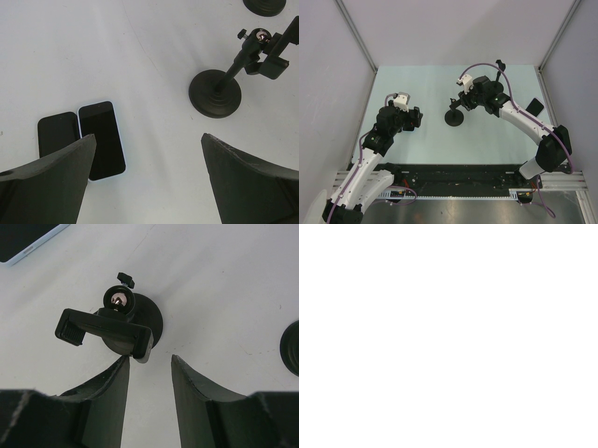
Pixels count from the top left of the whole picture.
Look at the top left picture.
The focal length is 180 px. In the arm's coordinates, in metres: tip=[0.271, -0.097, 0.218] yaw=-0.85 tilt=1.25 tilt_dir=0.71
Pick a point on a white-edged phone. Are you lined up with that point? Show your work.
White-edged phone: pixel (102, 140)
Where the gripper would land, going straight down: (146, 162)
Gap right in the image ≈ -0.086 m
Gap up in the image ≈ 0.040 m
Image right, in the arm's axes = (cos(yaw), sin(yaw)) = (cos(-0.85), sin(-0.85)) = (0.660, -0.751)
Image up, in the arm's axes = (-sin(yaw), cos(yaw)) = (0.751, 0.660)
Move = gap right × image right + gap up × image up = -0.086 × (0.660, -0.751) + 0.040 × (0.751, 0.660) = (-0.027, 0.091) m
New position = tip + move = (0.271, -0.097) + (-0.027, 0.091) = (0.244, -0.006) m
Length of the move = √((-0.027)² + 0.091²) = 0.095 m
Lined up (within 0.02 m)? 0.095 ≥ 0.02, so no
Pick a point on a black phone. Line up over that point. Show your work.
Black phone: pixel (56, 133)
Where the gripper would land, going straight down: (146, 162)
Gap right in the image ≈ -0.174 m
Gap up in the image ≈ 0.052 m
Image right, in the arm's axes = (cos(yaw), sin(yaw)) = (cos(-0.85), sin(-0.85)) = (0.660, -0.751)
Image up, in the arm's axes = (-sin(yaw), cos(yaw)) = (0.751, 0.660)
Move = gap right × image right + gap up × image up = -0.174 × (0.660, -0.751) + 0.052 × (0.751, 0.660) = (-0.076, 0.165) m
New position = tip + move = (0.271, -0.097) + (-0.076, 0.165) = (0.195, 0.068) m
Length of the move = √((-0.076)² + 0.165²) = 0.182 m
Already lined up (within 0.02 m)? 0.182 ≥ 0.02, so no
